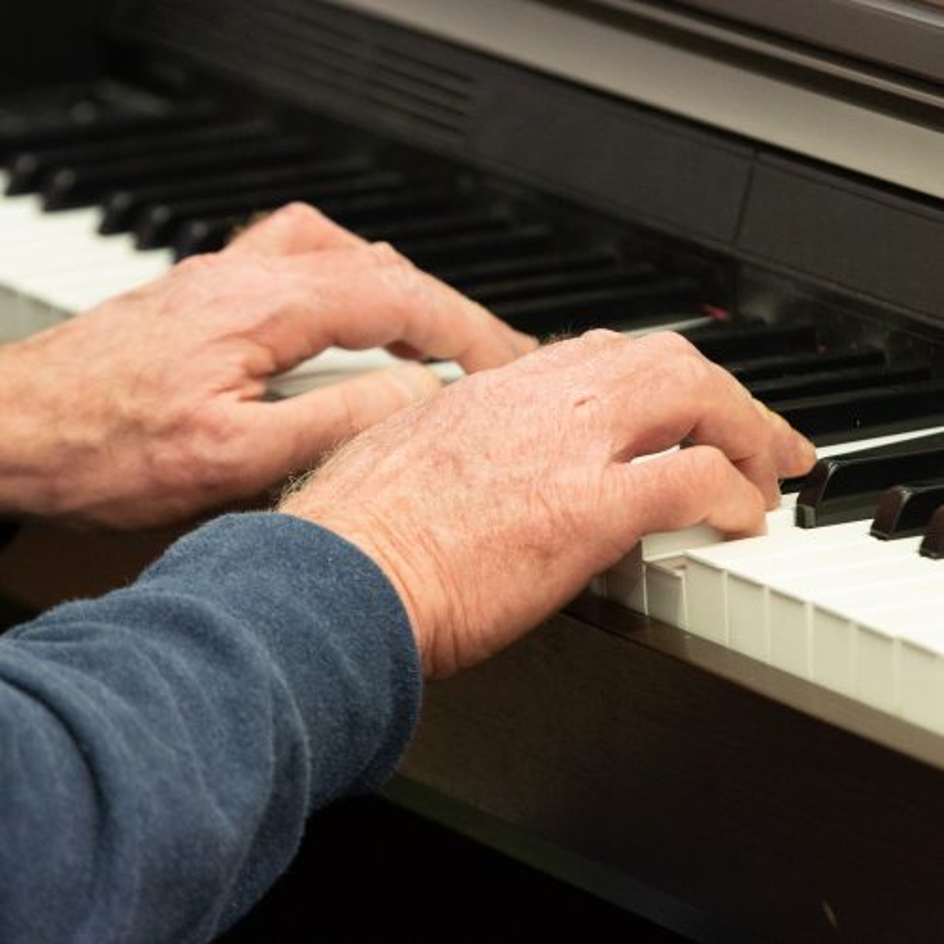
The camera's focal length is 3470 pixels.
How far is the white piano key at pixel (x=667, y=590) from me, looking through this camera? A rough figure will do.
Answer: Roughly 101 cm.
